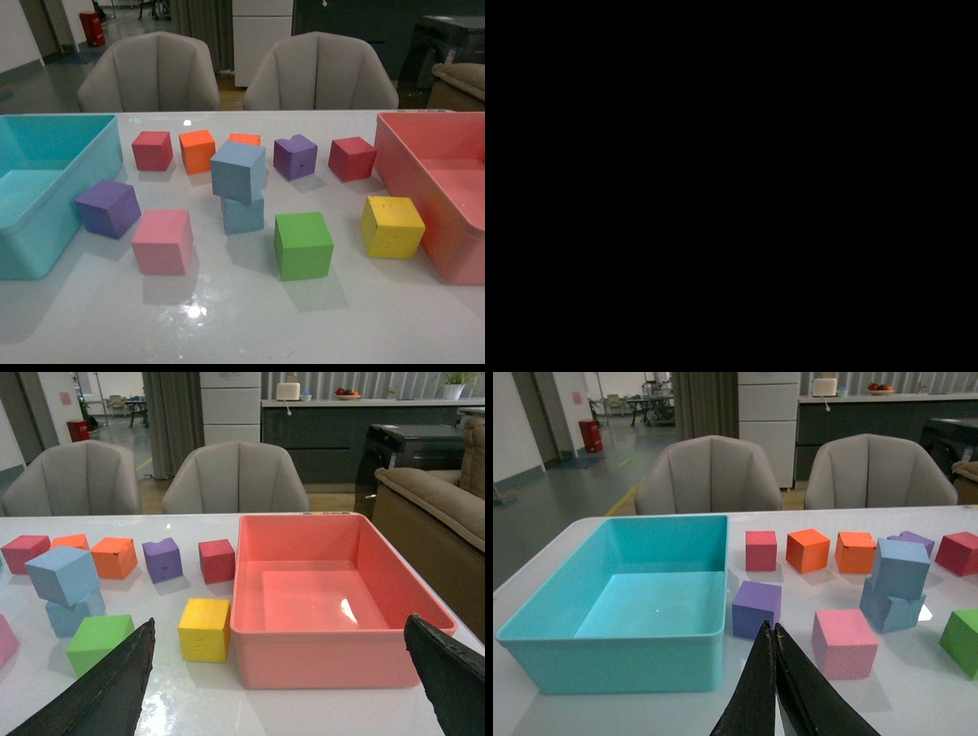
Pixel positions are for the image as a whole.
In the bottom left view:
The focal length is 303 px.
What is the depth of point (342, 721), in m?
0.340
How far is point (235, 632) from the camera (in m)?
0.318
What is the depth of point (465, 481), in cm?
146.1
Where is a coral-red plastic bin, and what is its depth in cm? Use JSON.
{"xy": [332, 591], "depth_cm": 54.8}
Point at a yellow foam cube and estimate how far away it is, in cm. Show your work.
Pixel: (205, 629)
Endpoints: (203, 661), (205, 598)
Size in pixels = sqrt((205 - 203)^2 + (661 - 598)^2) = 63 px
Real size: about 8.5 cm
Depth = focal length * real size / size in pixels = 303 * 8.5 / 63 = 40.9 cm
